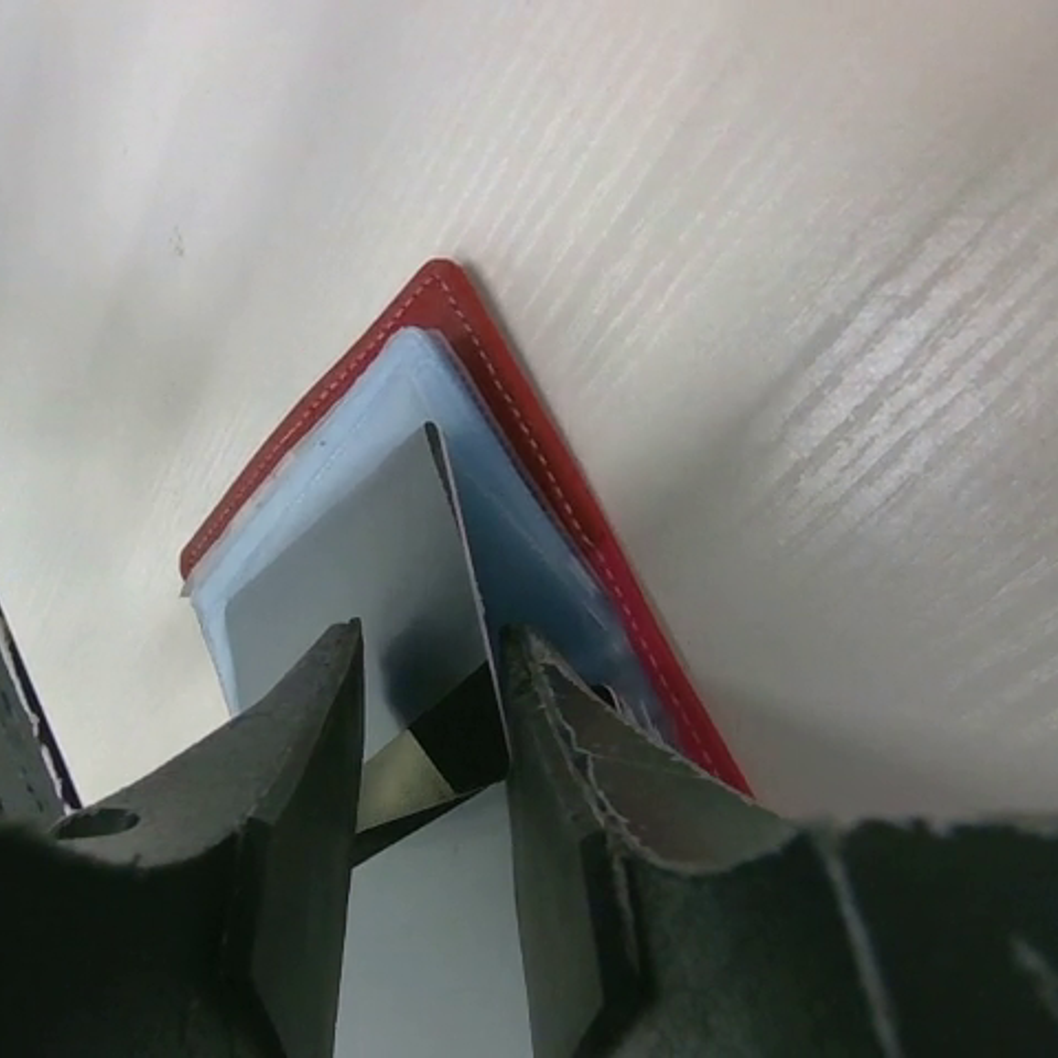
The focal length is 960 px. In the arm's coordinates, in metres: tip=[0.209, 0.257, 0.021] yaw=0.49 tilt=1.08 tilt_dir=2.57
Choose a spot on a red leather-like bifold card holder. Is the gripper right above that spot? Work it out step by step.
Red leather-like bifold card holder: pixel (514, 519)
Going straight down, the gripper lands at: (448, 637)
Error right in the picture ~ 0.008 m
Error up in the picture ~ 0.019 m
Picture right, in the arm's axes = (cos(yaw), sin(yaw)) = (cos(0.49), sin(0.49)) = (0.882, 0.471)
Picture up, in the arm's axes = (-sin(yaw), cos(yaw)) = (-0.471, 0.882)
Move = error right * picture right + error up * picture up = 0.008 * (0.882, 0.471) + 0.019 * (-0.471, 0.882) = (-0.002, 0.021) m
New position = tip + move = (0.209, 0.257) + (-0.002, 0.021) = (0.207, 0.278) m
Length of the move = sqrt((-0.002)**2 + 0.021**2) = 0.021 m
Lined up (within 0.02 m)? 0.021 >= 0.02, so no
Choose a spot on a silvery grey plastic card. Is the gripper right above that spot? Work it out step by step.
Silvery grey plastic card: pixel (358, 576)
Going straight down, the gripper lands at: (448, 637)
Error right in the picture ~ -0.025 m
Error up in the picture ~ 0.009 m
Picture right, in the arm's axes = (cos(yaw), sin(yaw)) = (cos(0.49), sin(0.49)) = (0.882, 0.471)
Picture up, in the arm's axes = (-sin(yaw), cos(yaw)) = (-0.471, 0.882)
Move = error right * picture right + error up * picture up = -0.025 * (0.882, 0.471) + 0.009 * (-0.471, 0.882) = (-0.026, -0.004) m
New position = tip + move = (0.209, 0.257) + (-0.026, -0.004) = (0.183, 0.253) m
Length of the move = sqrt((-0.026)**2 + (-0.004)**2) = 0.026 m
Lined up (within 0.02 m)? 0.026 >= 0.02, so no
